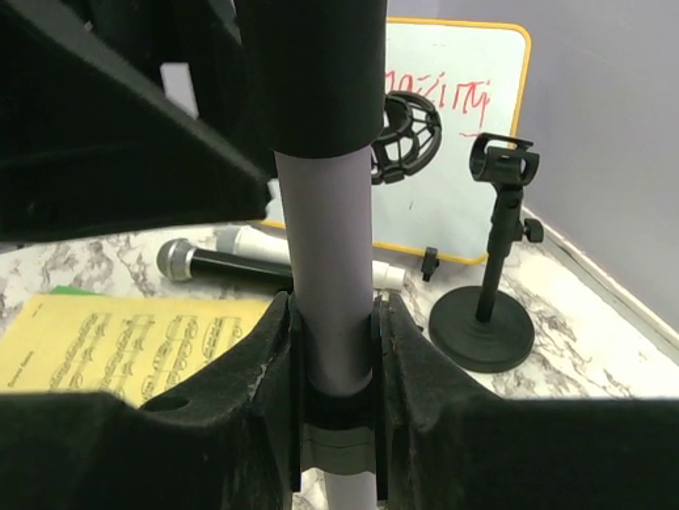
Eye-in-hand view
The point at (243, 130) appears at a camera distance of 20.7 cm.
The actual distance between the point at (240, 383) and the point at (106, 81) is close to 8.8 cm.
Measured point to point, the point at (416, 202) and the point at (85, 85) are 49.9 cm apart.
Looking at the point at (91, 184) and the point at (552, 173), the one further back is the point at (552, 173).
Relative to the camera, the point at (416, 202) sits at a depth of 60.5 cm.
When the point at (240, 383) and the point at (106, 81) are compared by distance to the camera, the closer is the point at (240, 383).
